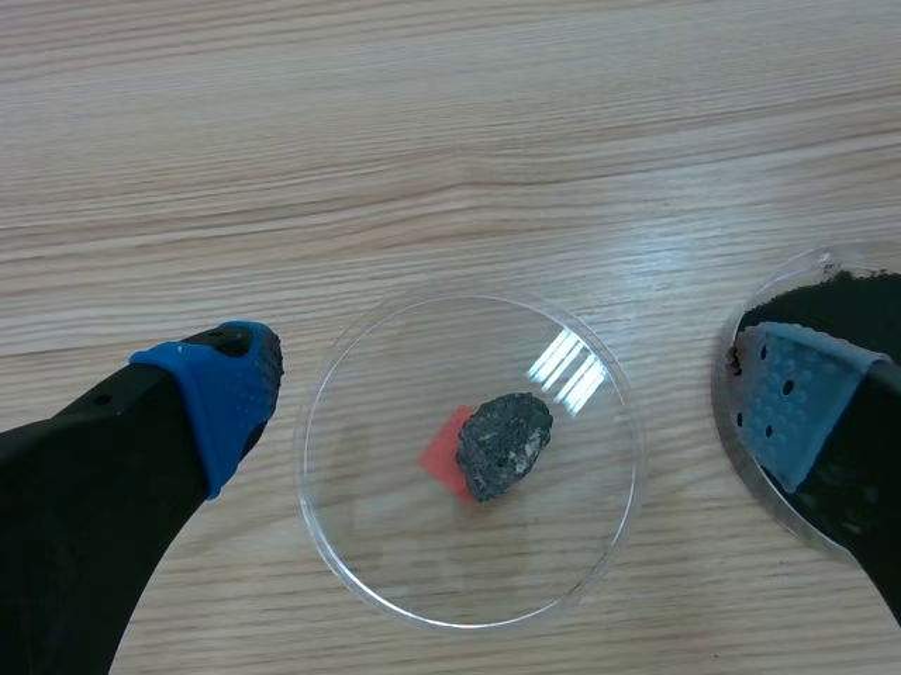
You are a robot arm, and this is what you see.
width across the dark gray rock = 1.2 in
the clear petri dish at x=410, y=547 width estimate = 3.9 in
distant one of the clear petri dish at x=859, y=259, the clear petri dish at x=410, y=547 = the clear petri dish at x=859, y=259
